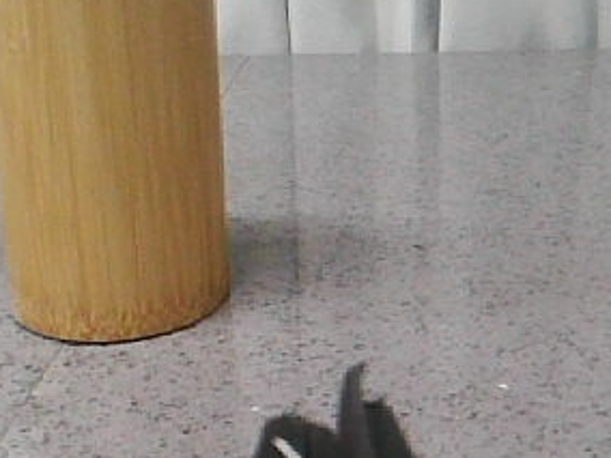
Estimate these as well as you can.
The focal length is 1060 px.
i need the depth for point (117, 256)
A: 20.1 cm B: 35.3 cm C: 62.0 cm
B
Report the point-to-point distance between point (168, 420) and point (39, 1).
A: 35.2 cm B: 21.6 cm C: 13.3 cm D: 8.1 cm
C
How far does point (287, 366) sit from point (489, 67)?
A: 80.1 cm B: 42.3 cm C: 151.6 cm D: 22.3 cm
B
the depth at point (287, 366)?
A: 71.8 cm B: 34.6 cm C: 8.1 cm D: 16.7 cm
B
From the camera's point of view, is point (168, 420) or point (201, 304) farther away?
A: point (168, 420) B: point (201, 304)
B
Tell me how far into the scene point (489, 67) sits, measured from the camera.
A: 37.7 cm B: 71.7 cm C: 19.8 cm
B
